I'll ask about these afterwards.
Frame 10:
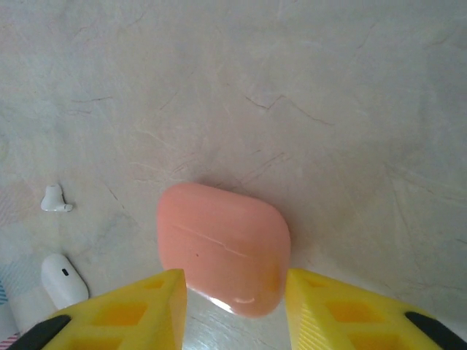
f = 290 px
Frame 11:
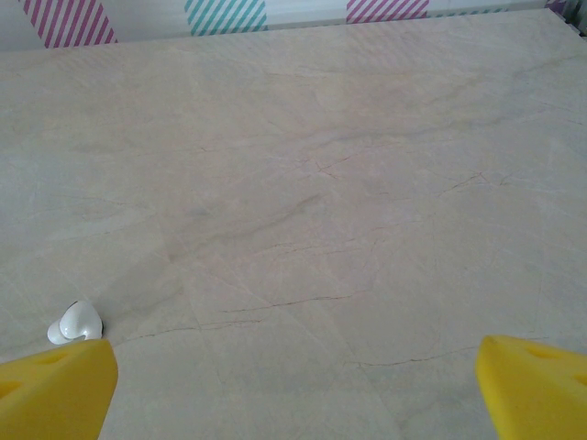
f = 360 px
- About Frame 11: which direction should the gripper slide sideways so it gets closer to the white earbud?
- left
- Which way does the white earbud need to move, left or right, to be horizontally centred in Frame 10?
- right
